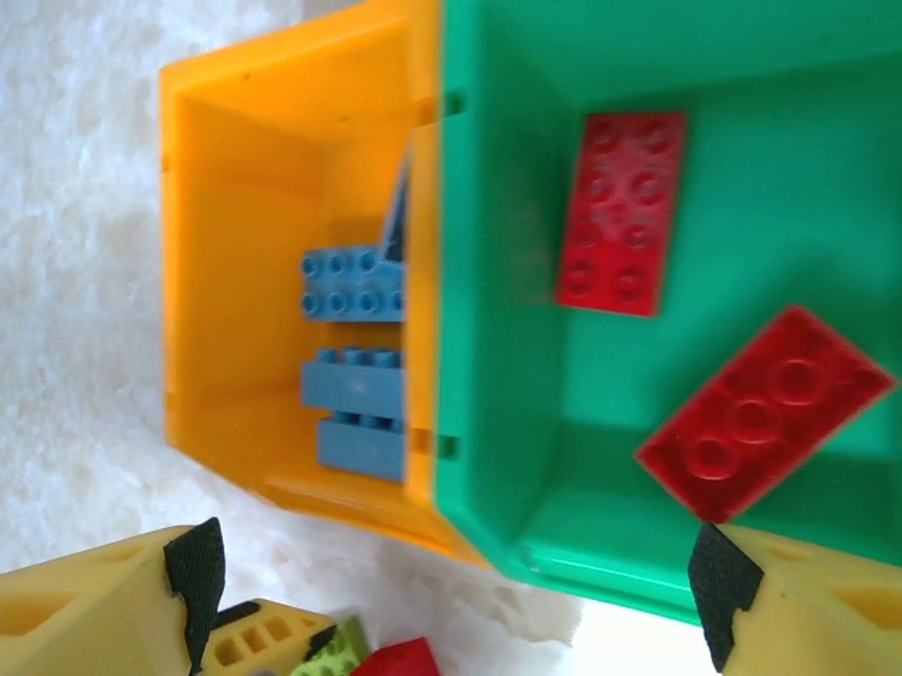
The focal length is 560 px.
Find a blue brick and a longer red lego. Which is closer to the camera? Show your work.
Blue brick: at (364, 383), depth: about 21.7 cm
Longer red lego: at (799, 379), depth: about 15.3 cm
Depths: 15.3 < 21.7
Answer: longer red lego
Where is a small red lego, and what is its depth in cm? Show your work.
Location: (630, 154)
Edges: (605, 310), (636, 114)
Span in the image = sqrt((636 - 605)^2 + (310 - 114)^2) = 198 px
Real span: about 6.2 cm
Distance = focal length * real span / span in the image = 560 * 6.2 / 198 = 17.5 cm
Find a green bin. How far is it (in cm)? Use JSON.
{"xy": [787, 85], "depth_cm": 16.8}
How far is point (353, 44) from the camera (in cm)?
16.0
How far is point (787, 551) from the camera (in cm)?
8.0
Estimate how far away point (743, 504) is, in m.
0.16
